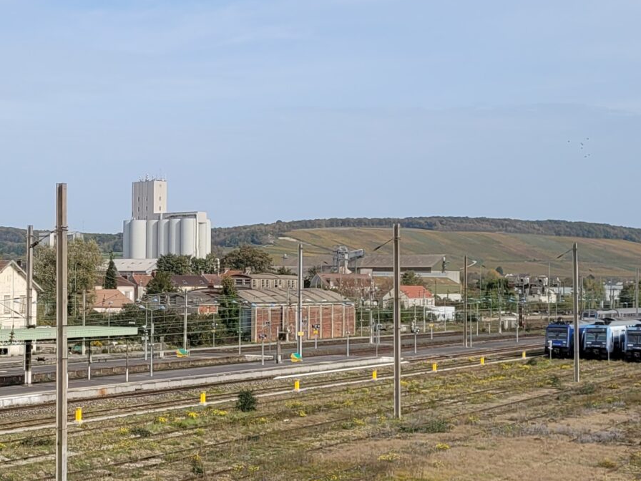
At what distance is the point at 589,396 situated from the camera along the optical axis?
53.5 metres

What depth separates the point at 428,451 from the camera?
114ft

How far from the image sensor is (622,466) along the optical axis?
33.1 metres

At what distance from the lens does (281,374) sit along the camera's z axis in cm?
5918

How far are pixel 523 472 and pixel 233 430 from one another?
10.8m

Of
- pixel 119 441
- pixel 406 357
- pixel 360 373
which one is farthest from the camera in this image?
pixel 406 357

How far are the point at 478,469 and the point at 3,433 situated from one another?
14870mm

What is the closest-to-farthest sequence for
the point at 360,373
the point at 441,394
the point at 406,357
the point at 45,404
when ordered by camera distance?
the point at 45,404
the point at 441,394
the point at 360,373
the point at 406,357

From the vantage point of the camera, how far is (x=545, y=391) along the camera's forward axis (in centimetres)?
5590

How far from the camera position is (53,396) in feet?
152

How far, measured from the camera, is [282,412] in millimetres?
43951

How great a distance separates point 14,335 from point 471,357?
40.5 metres

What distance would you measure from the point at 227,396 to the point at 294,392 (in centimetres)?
416

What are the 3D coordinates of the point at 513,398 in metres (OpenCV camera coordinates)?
(8.43, 7.13, 52.58)

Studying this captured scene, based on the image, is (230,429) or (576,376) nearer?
(230,429)

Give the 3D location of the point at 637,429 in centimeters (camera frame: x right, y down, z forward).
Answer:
(1086, 667, 4182)

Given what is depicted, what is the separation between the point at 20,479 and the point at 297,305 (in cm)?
5205

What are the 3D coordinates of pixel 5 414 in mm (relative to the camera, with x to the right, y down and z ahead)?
(-11790, 6600, 40514)

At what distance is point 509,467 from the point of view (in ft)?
105

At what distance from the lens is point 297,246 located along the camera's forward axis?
67.1 meters

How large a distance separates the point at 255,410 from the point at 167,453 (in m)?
12.0

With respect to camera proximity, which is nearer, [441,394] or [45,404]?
[45,404]

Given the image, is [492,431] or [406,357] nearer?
[492,431]
